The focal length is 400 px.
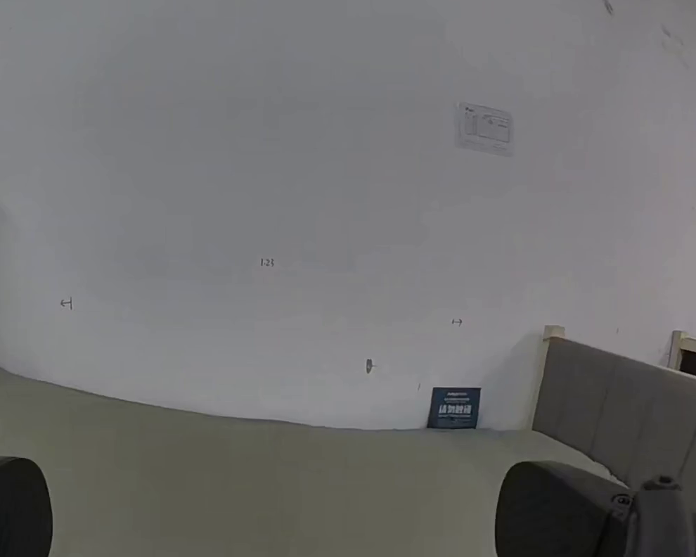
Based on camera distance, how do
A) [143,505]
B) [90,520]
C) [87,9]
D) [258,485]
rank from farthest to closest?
[87,9], [258,485], [143,505], [90,520]

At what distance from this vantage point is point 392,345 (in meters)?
1.22

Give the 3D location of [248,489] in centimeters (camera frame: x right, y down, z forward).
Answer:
(-18.5, 42.6, 71.4)

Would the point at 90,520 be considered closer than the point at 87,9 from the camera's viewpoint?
Yes

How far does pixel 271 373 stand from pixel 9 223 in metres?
1.02

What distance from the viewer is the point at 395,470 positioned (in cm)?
89.9

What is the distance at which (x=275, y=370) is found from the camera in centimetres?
116.2

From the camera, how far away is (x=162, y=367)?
110.3 centimetres

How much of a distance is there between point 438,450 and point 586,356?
0.50 m

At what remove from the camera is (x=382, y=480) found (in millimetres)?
833

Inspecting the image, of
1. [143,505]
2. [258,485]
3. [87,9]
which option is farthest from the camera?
[87,9]

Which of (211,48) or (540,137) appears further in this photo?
(540,137)

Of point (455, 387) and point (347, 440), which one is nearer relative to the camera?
point (347, 440)

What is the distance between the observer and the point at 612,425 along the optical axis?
840 millimetres

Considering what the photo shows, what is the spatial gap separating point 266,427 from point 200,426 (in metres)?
0.19

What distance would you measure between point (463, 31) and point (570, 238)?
81.5cm

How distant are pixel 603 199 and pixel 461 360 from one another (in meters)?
0.83

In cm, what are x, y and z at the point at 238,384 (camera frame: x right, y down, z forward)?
(-32.2, 32.2, 114.5)

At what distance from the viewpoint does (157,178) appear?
107.7cm

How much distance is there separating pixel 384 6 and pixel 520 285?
1045mm

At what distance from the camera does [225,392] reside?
1.14 m

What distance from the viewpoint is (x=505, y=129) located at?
1.25 meters

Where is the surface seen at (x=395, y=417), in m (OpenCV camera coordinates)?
(0.160, 0.440, 1.232)
